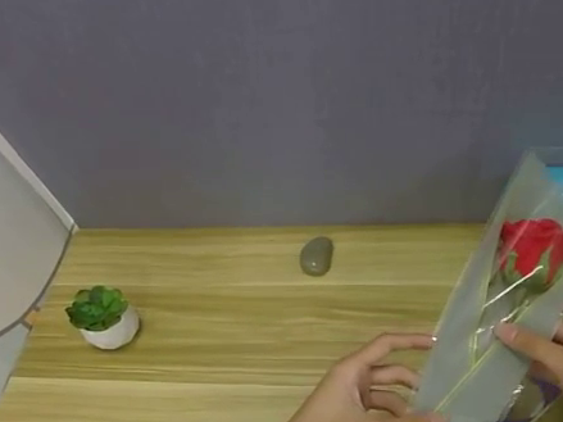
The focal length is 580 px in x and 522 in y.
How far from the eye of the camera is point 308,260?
68.0cm

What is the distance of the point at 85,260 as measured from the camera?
750 millimetres

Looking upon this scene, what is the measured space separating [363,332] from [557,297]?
0.229 metres

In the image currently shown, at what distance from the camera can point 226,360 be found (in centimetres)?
60.6

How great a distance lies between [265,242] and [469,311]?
0.331m

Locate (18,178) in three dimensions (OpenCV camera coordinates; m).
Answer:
(-0.307, -0.040, 0.692)

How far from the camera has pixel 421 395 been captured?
43.5 cm

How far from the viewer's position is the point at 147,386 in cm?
59.8

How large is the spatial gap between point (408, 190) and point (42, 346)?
463mm

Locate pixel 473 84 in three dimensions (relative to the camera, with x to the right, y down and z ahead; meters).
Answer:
(0.163, -0.116, 0.508)

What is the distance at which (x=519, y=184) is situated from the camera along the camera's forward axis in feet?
1.543

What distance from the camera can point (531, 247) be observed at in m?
0.435

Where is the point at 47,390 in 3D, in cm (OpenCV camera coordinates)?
(-25.5, 21.6, 60.8)

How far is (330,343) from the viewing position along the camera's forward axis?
1.990 ft

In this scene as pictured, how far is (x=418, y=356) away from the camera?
1.482 feet

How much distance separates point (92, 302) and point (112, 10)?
323mm
